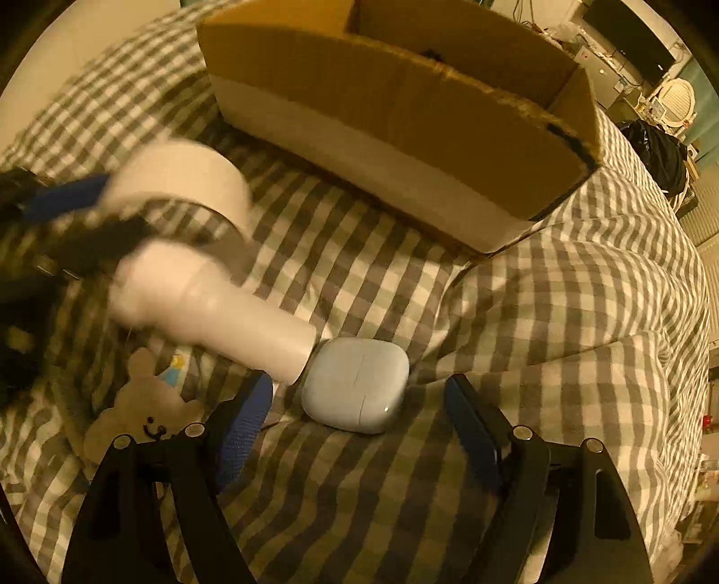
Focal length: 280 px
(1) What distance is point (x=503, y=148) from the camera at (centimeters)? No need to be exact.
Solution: Its depth is about 8cm.
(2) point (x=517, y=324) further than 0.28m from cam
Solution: nope
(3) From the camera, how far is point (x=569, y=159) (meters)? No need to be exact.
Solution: Depth: 0.07m.
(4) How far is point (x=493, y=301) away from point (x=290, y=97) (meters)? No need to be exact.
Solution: Just about 0.15m.
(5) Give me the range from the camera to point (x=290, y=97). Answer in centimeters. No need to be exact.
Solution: It's roughly 11cm from the lens.
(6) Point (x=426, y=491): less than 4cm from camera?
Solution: nope
